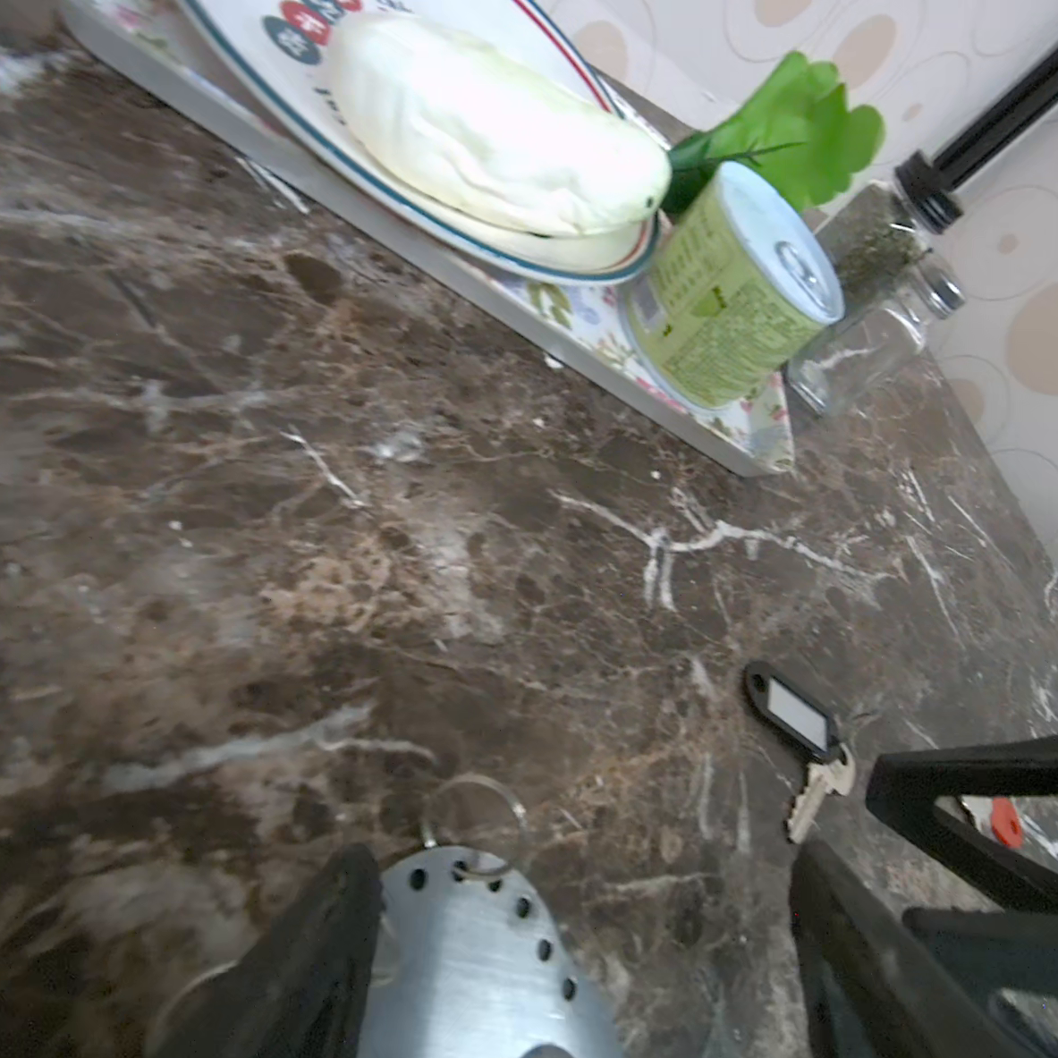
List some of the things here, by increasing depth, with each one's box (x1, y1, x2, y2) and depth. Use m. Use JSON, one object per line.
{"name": "white cabbage", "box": [328, 14, 671, 236], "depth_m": 0.183}
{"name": "white plate", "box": [181, 0, 658, 284], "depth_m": 0.194}
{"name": "key with black tag", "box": [744, 661, 857, 843], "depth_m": 0.223}
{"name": "green tin can", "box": [621, 162, 843, 409], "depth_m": 0.225}
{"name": "floral serving tray", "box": [61, 0, 794, 477], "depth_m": 0.244}
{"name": "green leafy vegetable", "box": [663, 52, 884, 216], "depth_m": 0.250}
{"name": "glass spice jar", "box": [785, 253, 965, 415], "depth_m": 0.348}

